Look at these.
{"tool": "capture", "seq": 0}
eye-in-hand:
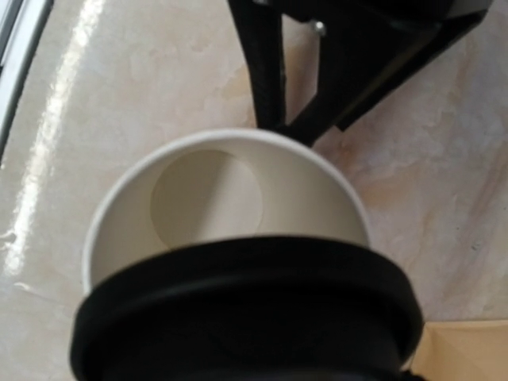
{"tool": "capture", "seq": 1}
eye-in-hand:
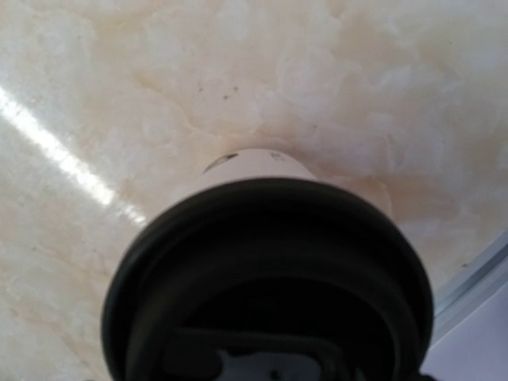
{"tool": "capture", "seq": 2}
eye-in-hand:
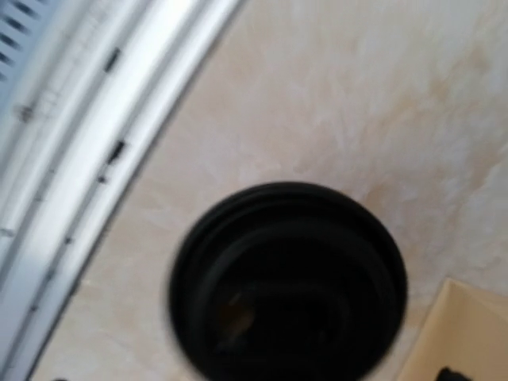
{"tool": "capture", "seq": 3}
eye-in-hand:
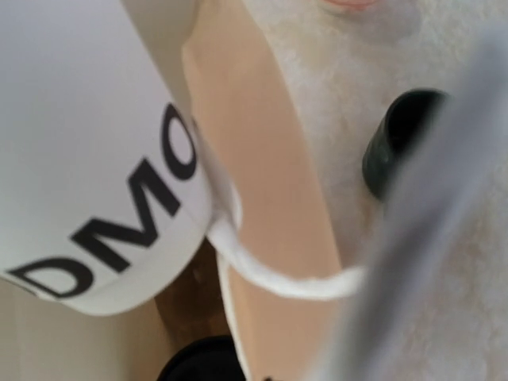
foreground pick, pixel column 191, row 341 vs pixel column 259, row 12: pixel column 191, row 341
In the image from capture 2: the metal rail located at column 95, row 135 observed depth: 9.2 in
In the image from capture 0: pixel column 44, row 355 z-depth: 8.7 in
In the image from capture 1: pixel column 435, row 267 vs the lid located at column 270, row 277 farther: pixel column 435, row 267
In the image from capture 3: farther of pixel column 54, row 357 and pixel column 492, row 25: pixel column 492, row 25
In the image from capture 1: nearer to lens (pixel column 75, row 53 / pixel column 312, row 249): pixel column 312, row 249
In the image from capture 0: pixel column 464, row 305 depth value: 10.6 in
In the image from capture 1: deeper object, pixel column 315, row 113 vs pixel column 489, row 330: pixel column 489, row 330
